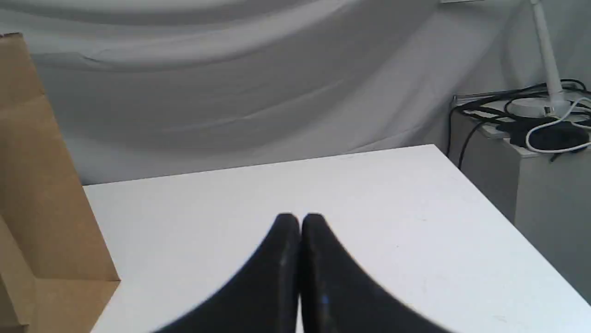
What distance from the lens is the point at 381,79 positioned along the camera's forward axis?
96.5 cm

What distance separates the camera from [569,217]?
0.958 meters

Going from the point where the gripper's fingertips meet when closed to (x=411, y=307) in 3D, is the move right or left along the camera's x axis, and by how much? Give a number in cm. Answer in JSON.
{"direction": "right", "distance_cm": 10.2}

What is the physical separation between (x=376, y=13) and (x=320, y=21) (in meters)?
0.122

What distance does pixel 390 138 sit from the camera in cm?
101.2

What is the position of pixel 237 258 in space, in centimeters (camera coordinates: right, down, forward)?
(-6.9, 13.1, 47.4)

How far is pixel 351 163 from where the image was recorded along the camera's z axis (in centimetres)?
66.5

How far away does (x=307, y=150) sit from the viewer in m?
1.010

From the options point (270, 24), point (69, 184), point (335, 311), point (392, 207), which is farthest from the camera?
point (270, 24)

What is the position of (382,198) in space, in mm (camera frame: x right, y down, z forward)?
(111, 75, 563)

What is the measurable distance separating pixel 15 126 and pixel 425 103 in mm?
848

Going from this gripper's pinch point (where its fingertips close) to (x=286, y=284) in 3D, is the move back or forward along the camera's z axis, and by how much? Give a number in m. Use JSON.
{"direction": "back", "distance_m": 0.042}

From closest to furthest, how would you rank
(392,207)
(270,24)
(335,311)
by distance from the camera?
(335,311)
(392,207)
(270,24)

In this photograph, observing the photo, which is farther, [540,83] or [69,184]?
[540,83]

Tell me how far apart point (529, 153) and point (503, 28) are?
12.45 inches

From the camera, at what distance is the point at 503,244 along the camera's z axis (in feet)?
1.492

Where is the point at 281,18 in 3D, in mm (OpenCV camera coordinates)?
(-37, -252, 862)

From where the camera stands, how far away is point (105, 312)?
417mm

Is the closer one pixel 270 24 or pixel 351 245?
pixel 351 245

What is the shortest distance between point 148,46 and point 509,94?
88.0 cm

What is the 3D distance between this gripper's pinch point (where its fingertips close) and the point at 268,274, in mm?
41

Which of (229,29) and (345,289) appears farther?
(229,29)

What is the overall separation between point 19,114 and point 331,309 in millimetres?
368

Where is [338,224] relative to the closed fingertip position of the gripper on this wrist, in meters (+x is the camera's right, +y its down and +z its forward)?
(0.048, 0.071, 0.397)

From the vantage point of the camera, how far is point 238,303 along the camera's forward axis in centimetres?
7.0

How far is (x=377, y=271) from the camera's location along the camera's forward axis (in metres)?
0.433

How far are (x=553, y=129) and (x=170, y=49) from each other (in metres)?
0.845
